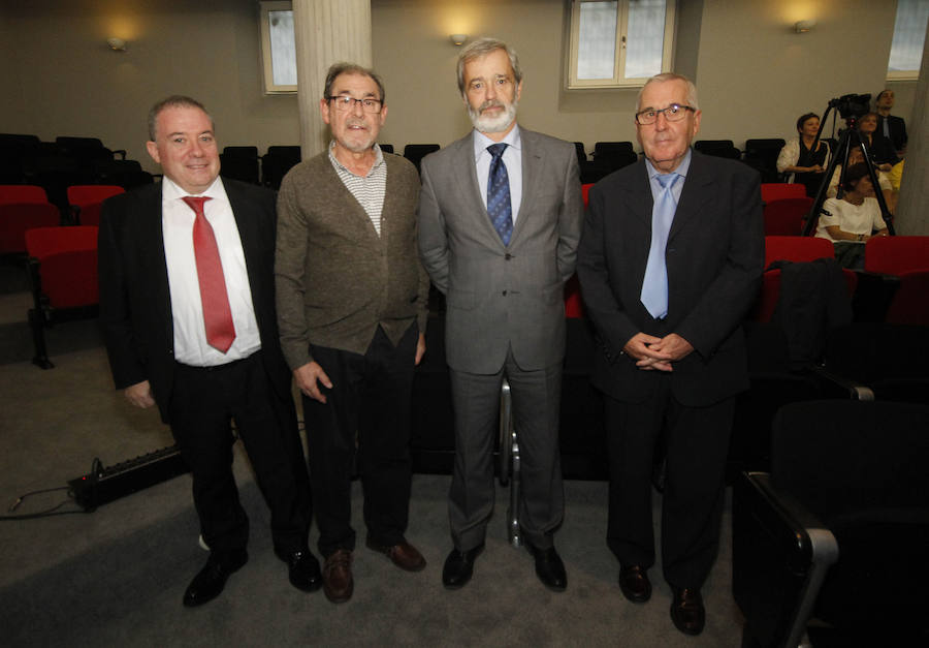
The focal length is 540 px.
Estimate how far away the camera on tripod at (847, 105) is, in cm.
375.6
